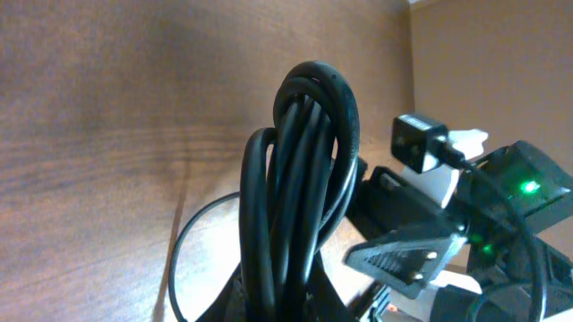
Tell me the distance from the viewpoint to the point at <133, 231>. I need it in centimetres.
Approx. 24.7 cm
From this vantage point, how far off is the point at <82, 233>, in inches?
Approx. 8.6 in
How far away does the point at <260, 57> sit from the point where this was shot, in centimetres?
Approx. 37.2 cm
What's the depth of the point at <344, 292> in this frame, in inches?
Approx. 21.2 in
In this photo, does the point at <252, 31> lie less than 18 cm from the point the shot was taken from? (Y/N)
N
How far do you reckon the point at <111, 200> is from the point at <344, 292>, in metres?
Approx. 0.448 m
